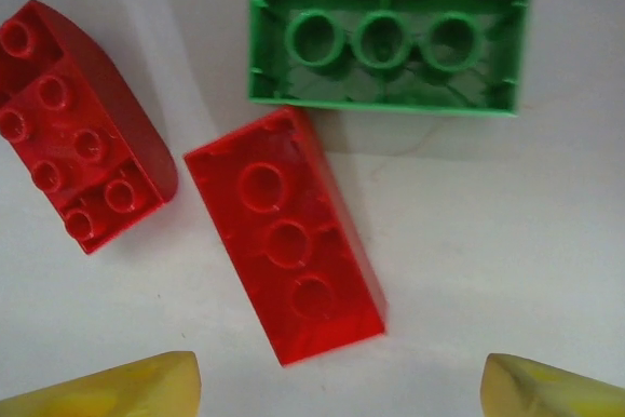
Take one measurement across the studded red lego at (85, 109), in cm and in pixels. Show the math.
Real size ≈ 3.6 cm
Edge pixels: (19, 156), (125, 83)
Size in pixels = sqrt((125 - 19)^2 + (156 - 83)^2) = 129 px
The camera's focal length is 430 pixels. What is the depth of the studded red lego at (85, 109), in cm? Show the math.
Depth = focal length * real size / size in pixels = 430 * 3.6 / 129 = 12.0 cm
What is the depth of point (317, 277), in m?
0.113
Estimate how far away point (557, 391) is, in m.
0.073
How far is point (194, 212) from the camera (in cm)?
13.7
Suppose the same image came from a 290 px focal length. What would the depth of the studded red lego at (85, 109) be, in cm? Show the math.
Depth = focal length * real size / size in pixels = 290 * 3.6 / 129 = 8.1 cm
